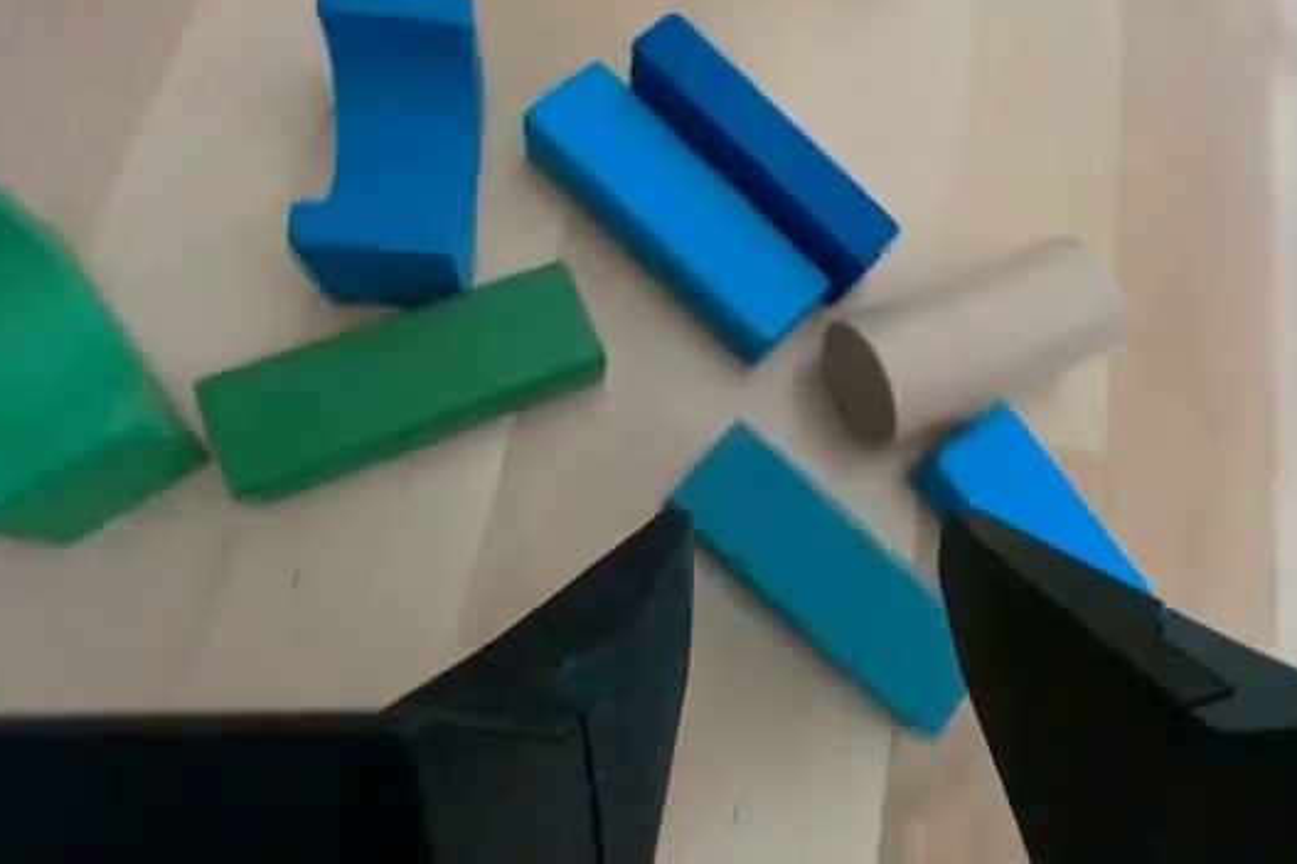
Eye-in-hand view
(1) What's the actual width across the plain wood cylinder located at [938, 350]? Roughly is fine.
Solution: approximately 3 cm
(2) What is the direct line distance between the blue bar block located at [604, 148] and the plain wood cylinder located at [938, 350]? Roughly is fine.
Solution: approximately 9 cm
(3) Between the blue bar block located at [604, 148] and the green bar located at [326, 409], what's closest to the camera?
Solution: the green bar
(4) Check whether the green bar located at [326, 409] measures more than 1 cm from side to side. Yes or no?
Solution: yes
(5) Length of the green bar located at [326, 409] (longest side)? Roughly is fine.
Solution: approximately 7 cm
